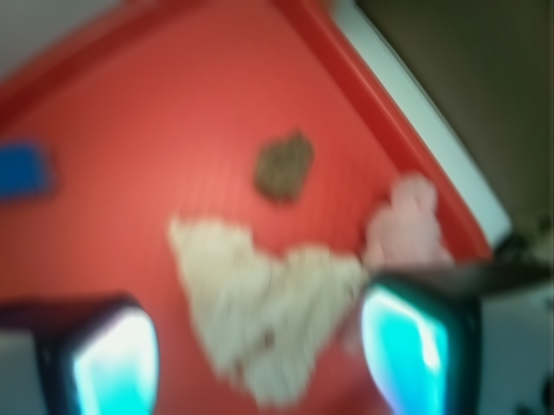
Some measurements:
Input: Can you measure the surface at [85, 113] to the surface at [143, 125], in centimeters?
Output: 3.9 cm
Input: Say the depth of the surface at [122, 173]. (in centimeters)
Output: 17.9 cm
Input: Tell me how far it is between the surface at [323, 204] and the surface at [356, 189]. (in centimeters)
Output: 2.5 cm
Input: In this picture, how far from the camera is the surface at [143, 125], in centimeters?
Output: 18.3 cm
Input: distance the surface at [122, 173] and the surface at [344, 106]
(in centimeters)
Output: 15.5 cm
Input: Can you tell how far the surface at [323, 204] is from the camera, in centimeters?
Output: 18.9 cm
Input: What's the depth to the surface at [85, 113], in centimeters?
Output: 18.0 cm
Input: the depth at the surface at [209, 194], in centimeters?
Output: 18.3 cm
